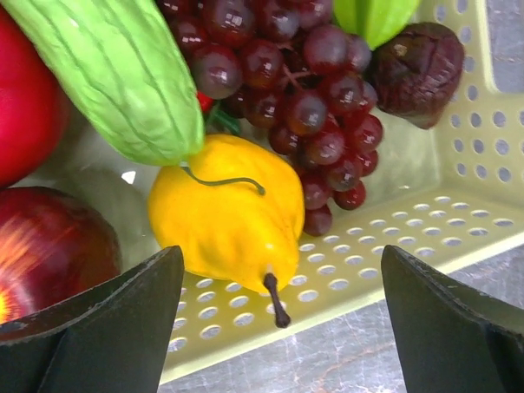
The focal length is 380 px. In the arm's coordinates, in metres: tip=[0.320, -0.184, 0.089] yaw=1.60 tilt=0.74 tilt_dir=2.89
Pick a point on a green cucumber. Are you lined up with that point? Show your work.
Green cucumber: at (103, 39)
Going straight down, the gripper lands at: (282, 256)
Error right in the image ≈ -0.058 m
Error up in the image ≈ 0.077 m
Image right, in the arm's axes = (cos(yaw), sin(yaw)) = (cos(1.60), sin(1.60)) = (-0.029, 1.000)
Image up, in the arm's axes = (-sin(yaw), cos(yaw)) = (-1.000, -0.029)
Move = error right × image right + error up × image up = -0.058 × (-0.029, 1.000) + 0.077 × (-1.000, -0.029) = (-0.075, -0.060) m
New position = tip + move = (0.320, -0.184) + (-0.075, -0.060) = (0.245, -0.244) m
Length of the move = √((-0.075)² + (-0.060)²) = 0.096 m
Lined up (within 0.02 m)? 0.096 ≥ 0.02, so no
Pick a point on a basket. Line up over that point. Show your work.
Basket: at (471, 184)
Going straight down, the gripper lands at: (282, 256)
Error right in the image ≈ 0.127 m
Error up in the image ≈ 0.019 m
Image right, in the arm's axes = (cos(yaw), sin(yaw)) = (cos(1.60), sin(1.60)) = (-0.029, 1.000)
Image up, in the arm's axes = (-sin(yaw), cos(yaw)) = (-1.000, -0.029)
Move = error right × image right + error up × image up = 0.127 × (-0.029, 1.000) + 0.019 × (-1.000, -0.029) = (-0.023, 0.126) m
New position = tip + move = (0.320, -0.184) + (-0.023, 0.126) = (0.297, -0.058) m
Length of the move = √((-0.023)² + 0.126²) = 0.128 m
Lined up before the move (within 0.02 m)? 0.128 ≥ 0.02, so no
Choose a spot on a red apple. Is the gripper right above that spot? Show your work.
Red apple: at (16, 251)
Going straight down, the gripper lands at: (282, 256)
Error right in the image ≈ -0.092 m
Error up in the image ≈ 0.010 m
Image right, in the arm's axes = (cos(yaw), sin(yaw)) = (cos(1.60), sin(1.60)) = (-0.029, 1.000)
Image up, in the arm's axes = (-sin(yaw), cos(yaw)) = (-1.000, -0.029)
Move = error right × image right + error up × image up = -0.092 × (-0.029, 1.000) + 0.010 × (-1.000, -0.029) = (-0.007, -0.092) m
New position = tip + move = (0.320, -0.184) + (-0.007, -0.092) = (0.313, -0.276) m
Length of the move = √((-0.007)² + (-0.092)²) = 0.092 m
Lined up (within 0.02 m)? 0.092 ≥ 0.02, so no
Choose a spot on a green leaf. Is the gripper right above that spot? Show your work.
Green leaf: at (374, 19)
Going straight down, the gripper lands at: (282, 256)
Error right in the image ≈ 0.054 m
Error up in the image ≈ 0.101 m
Image right, in the arm's axes = (cos(yaw), sin(yaw)) = (cos(1.60), sin(1.60)) = (-0.029, 1.000)
Image up, in the arm's axes = (-sin(yaw), cos(yaw)) = (-1.000, -0.029)
Move = error right × image right + error up × image up = 0.054 × (-0.029, 1.000) + 0.101 × (-1.000, -0.029) = (-0.103, 0.051) m
New position = tip + move = (0.320, -0.184) + (-0.103, 0.051) = (0.217, -0.133) m
Length of the move = √((-0.103)² + 0.051²) = 0.115 m
Lined up (within 0.02 m)? 0.115 ≥ 0.02, so no
